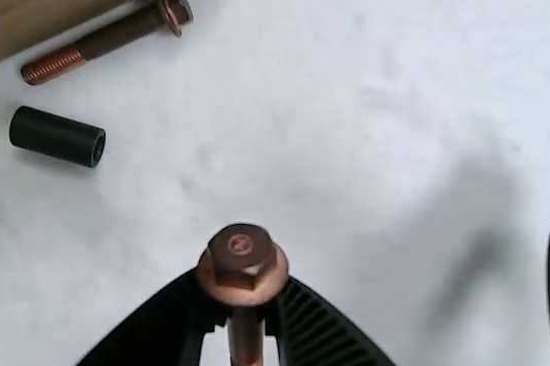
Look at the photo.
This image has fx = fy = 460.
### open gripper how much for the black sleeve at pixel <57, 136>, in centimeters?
1.8 centimeters

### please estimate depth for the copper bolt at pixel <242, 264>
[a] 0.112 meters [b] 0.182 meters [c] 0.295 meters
a

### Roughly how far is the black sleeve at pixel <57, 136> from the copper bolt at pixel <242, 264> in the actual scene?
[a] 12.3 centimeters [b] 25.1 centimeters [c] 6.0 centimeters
a

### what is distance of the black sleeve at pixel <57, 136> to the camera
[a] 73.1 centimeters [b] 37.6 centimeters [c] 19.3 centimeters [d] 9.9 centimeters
c

